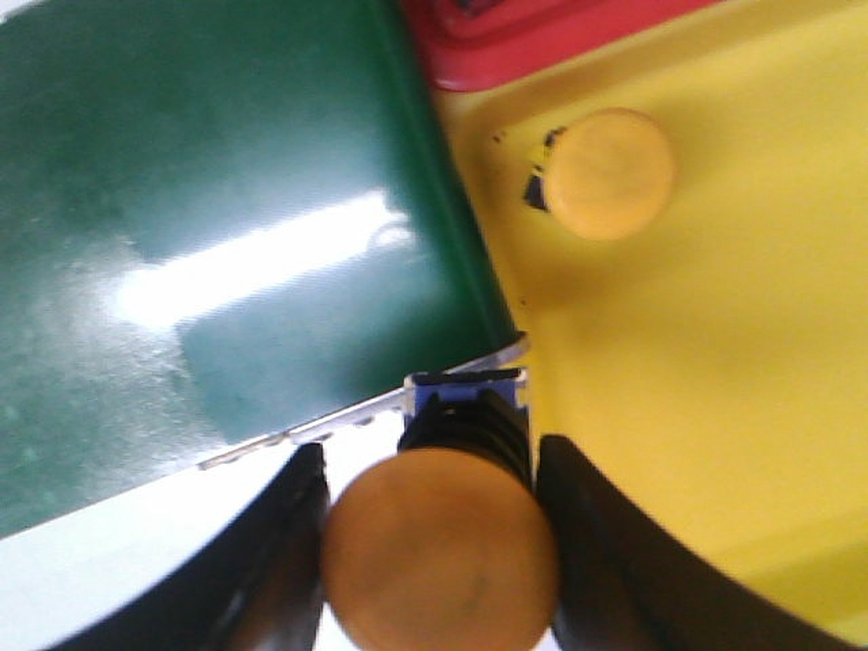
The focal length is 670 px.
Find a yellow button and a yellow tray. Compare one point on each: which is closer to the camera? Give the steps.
Yellow button: pixel (610, 170), depth ≈ 19.3 cm
Yellow tray: pixel (700, 342), depth ≈ 27.4 cm
Compare the depths: 19.3 < 27.4
Answer: yellow button
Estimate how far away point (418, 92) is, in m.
0.201
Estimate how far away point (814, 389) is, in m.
0.273
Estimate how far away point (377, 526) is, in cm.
9.8
